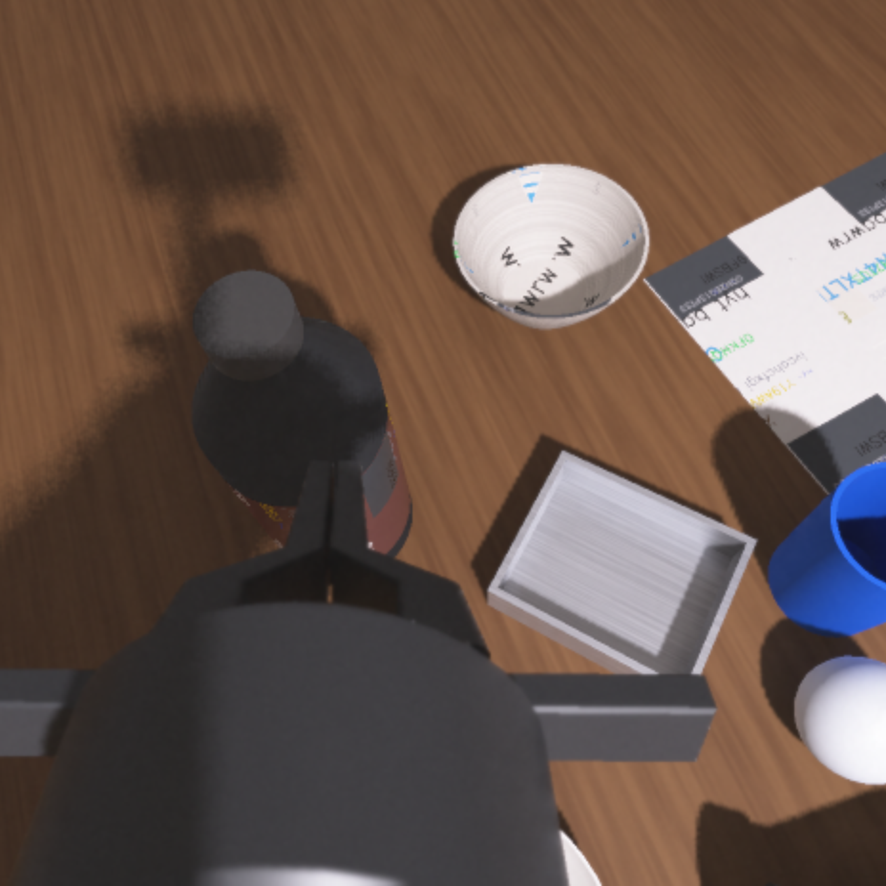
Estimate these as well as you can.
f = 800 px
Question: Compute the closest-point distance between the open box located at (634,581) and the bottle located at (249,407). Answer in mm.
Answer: 47

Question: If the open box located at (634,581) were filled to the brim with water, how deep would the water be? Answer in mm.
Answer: 23

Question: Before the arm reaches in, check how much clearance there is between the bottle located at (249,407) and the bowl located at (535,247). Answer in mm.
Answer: 80

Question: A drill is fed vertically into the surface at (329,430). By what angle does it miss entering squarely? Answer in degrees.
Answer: 59

